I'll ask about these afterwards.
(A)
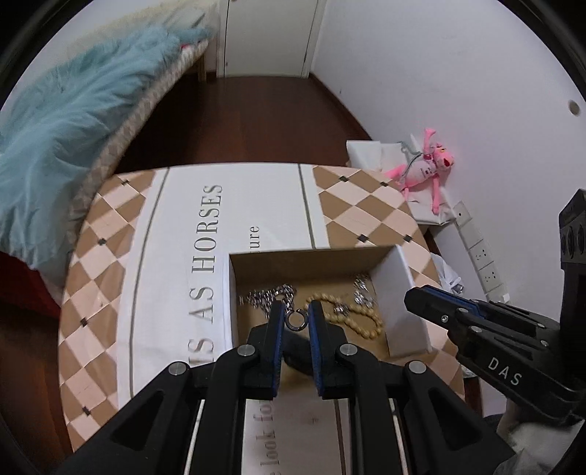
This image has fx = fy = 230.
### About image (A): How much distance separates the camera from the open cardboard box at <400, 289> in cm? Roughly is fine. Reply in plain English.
About 22 centimetres from the camera.

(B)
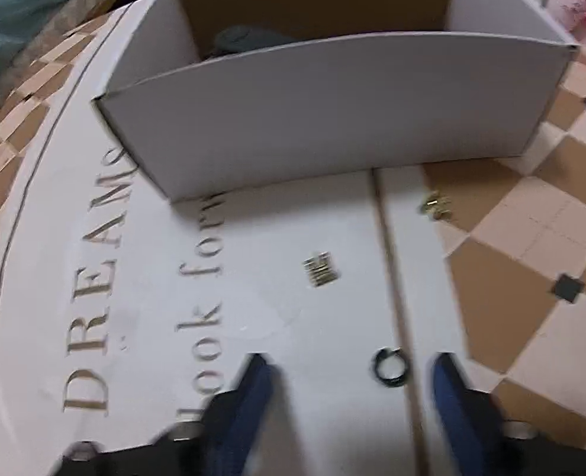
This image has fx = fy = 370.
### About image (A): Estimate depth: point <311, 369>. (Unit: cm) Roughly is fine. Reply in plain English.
About 19 centimetres from the camera.

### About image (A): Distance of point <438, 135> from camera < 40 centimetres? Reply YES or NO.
NO

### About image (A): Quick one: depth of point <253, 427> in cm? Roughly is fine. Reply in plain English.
17 centimetres or so.

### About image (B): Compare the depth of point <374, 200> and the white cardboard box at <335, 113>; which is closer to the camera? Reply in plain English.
It looks like the white cardboard box at <335, 113> is nearer.

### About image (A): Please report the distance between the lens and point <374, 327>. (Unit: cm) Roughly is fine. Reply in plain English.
That's 25 centimetres.

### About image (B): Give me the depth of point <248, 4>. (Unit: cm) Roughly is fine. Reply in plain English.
Maybe 19 centimetres.

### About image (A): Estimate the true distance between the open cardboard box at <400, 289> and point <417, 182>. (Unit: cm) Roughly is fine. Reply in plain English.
Roughly 72 centimetres.

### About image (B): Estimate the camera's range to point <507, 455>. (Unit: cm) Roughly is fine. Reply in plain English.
Its depth is about 6 centimetres.

